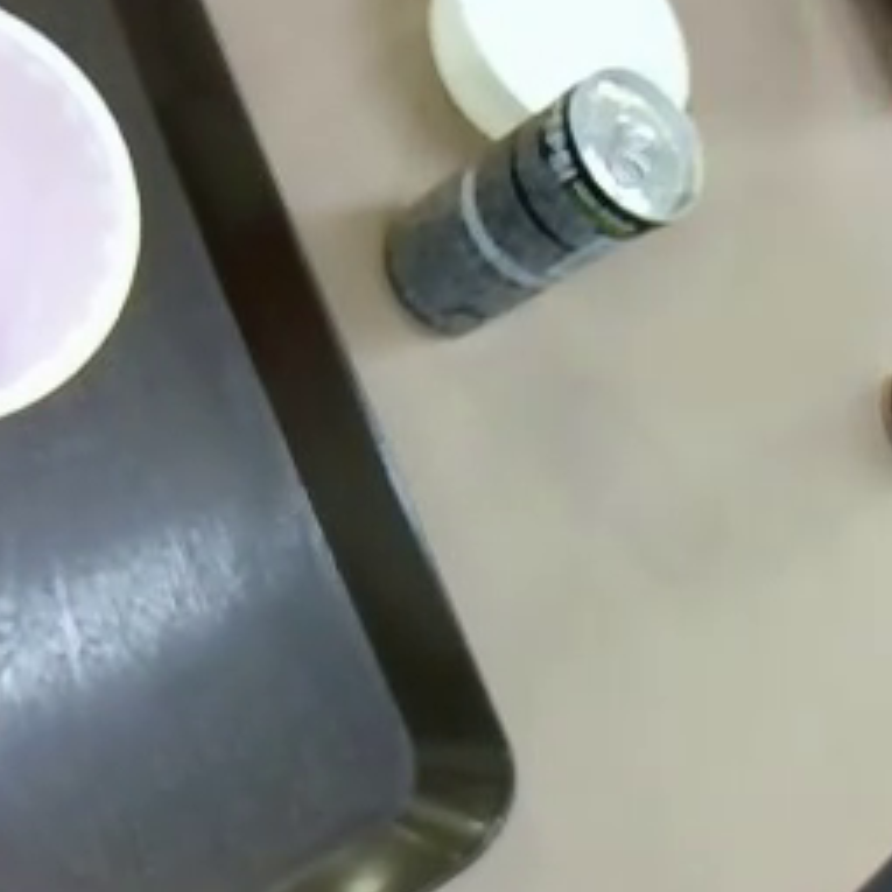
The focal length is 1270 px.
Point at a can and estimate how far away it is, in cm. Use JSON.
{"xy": [606, 166], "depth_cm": 36.2}
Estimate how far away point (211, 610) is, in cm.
37.1
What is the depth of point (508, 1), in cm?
44.7
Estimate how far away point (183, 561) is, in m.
0.370
